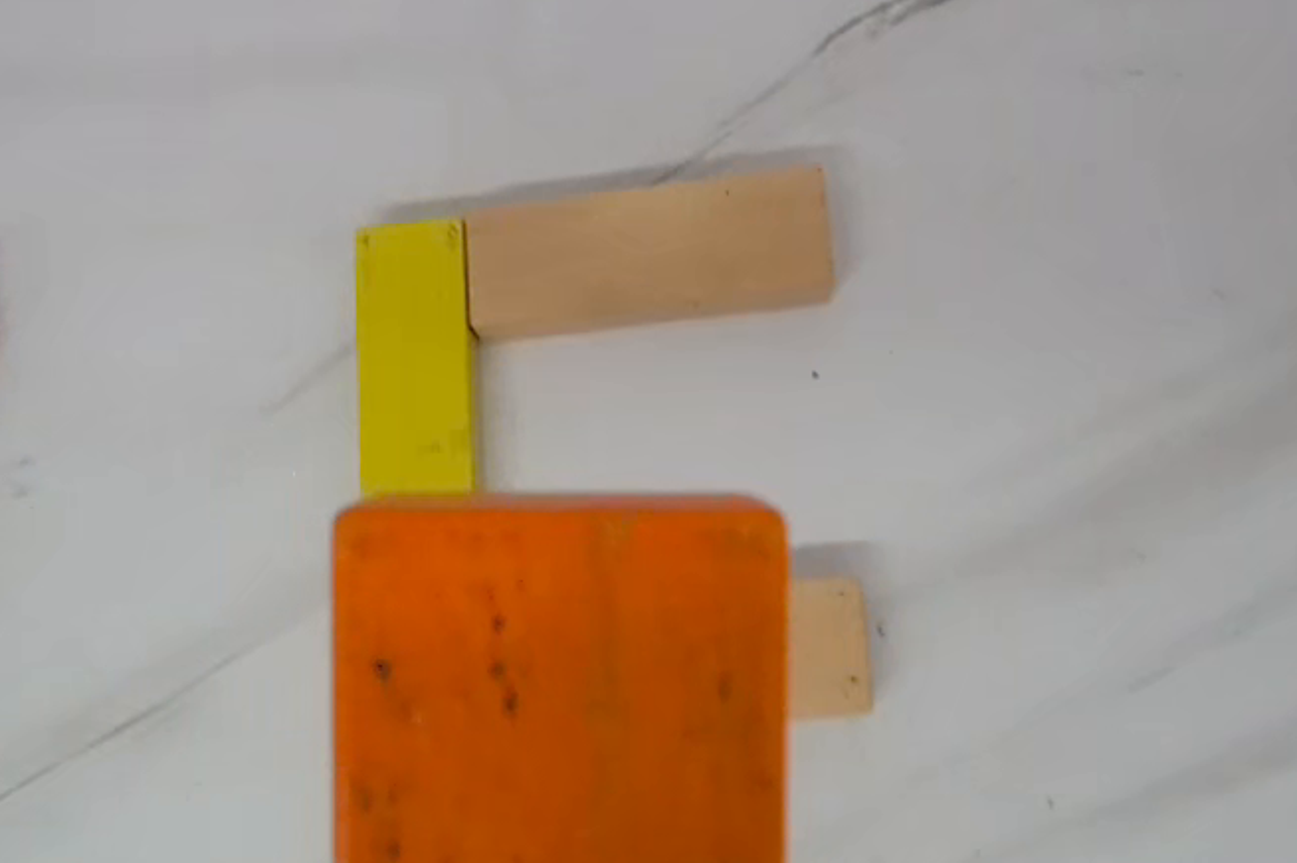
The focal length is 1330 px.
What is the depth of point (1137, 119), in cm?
32.8
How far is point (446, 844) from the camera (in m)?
0.08
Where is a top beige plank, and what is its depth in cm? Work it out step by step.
Position in the image: (701, 248)
Opposite edges: (468, 275), (828, 233)
Span in the image = sqrt((828 - 468)^2 + (275 - 233)^2) = 362 px
Actual span: about 8.8 cm
Depth = focal length * actual span / span in the image = 1330 * 8.8 / 362 = 32.3 cm
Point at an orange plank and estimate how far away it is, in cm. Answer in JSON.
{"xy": [557, 636], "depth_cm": 8.2}
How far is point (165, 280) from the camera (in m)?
0.36
